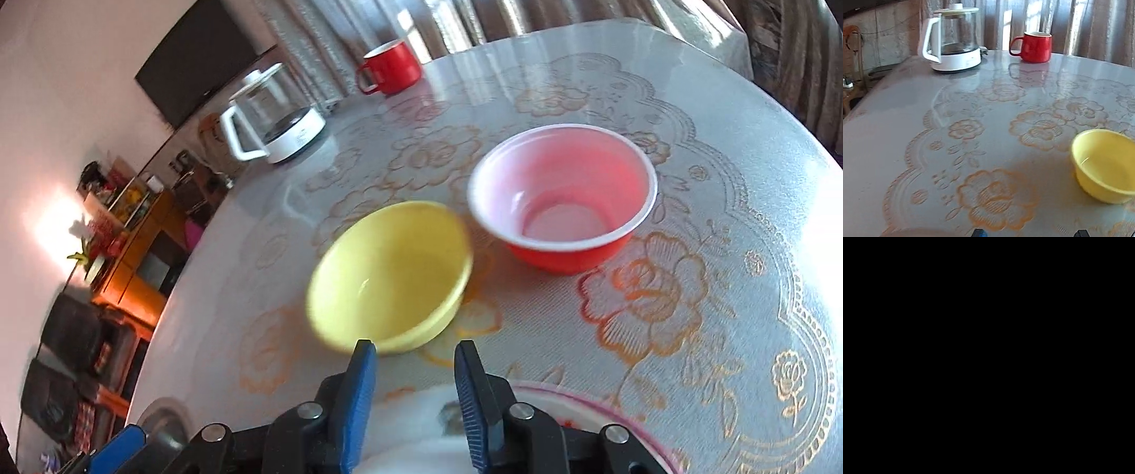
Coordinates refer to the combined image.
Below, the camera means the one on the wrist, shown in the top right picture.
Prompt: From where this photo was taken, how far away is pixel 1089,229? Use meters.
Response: 0.193 meters

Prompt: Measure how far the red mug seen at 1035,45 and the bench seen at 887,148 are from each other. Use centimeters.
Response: 46.8 centimeters

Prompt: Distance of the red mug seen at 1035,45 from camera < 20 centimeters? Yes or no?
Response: no

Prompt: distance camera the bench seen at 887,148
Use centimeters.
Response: 32.1 centimeters

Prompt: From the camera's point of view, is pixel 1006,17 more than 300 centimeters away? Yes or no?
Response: no

